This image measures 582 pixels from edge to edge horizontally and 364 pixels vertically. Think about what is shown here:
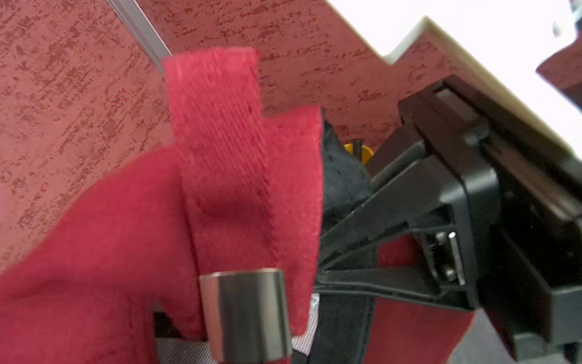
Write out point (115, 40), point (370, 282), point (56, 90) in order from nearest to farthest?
1. point (370, 282)
2. point (56, 90)
3. point (115, 40)

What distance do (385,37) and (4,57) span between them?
592 millimetres

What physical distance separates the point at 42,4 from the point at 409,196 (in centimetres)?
64.5

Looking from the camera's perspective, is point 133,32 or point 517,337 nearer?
point 517,337

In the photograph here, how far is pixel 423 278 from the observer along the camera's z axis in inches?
5.26

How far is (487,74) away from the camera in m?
0.093

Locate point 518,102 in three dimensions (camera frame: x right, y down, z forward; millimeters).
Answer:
(66, -21, 97)

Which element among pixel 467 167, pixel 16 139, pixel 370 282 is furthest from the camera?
pixel 16 139

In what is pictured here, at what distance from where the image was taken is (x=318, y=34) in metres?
0.532

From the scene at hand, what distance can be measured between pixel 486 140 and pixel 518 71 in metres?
0.035

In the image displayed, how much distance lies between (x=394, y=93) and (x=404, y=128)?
0.456 m

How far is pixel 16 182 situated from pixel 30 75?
161 mm

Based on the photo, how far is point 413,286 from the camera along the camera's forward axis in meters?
0.132

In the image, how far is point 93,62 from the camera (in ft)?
1.809

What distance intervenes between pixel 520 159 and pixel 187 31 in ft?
2.100

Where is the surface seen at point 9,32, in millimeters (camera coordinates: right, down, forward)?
(-430, -213, 441)

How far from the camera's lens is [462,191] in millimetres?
103

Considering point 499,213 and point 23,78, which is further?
point 23,78

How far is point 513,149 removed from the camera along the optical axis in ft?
0.367

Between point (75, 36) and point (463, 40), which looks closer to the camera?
point (463, 40)

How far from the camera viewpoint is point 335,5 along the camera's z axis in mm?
87

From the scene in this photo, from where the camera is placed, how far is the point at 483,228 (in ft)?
0.352

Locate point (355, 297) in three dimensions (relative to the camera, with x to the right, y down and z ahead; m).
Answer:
(0.028, 0.049, 0.137)
